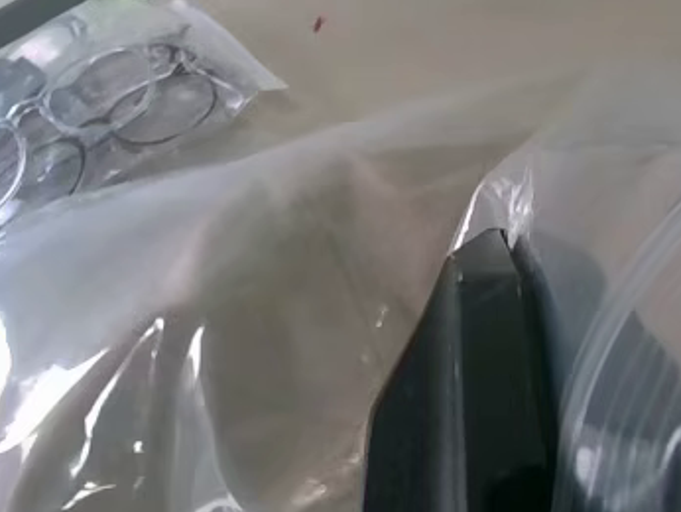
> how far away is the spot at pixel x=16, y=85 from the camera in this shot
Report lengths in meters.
Approx. 0.427 m.
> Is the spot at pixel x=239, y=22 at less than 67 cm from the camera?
Yes.
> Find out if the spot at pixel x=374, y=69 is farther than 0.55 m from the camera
No.
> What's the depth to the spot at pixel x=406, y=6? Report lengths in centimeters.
Approx. 40.1 cm.
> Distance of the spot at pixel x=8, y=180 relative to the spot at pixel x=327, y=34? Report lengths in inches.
Approx. 6.7 in.
